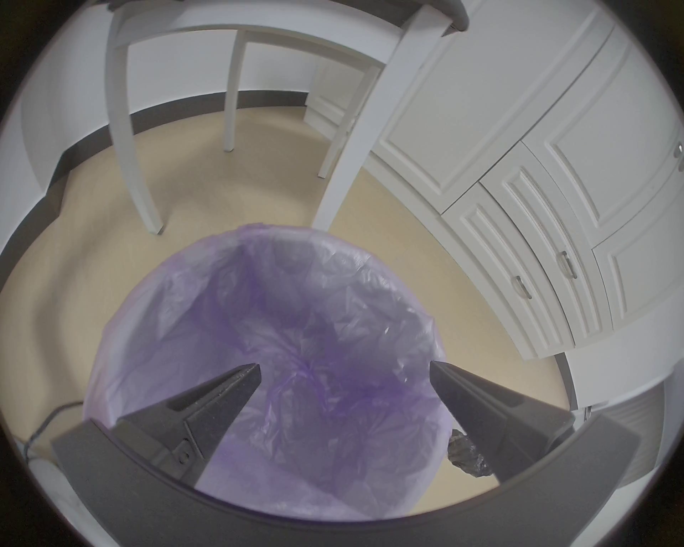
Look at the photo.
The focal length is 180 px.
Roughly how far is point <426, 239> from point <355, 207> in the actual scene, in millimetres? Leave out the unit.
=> 292
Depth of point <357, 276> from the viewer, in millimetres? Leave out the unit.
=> 144
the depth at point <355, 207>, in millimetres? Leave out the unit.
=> 561
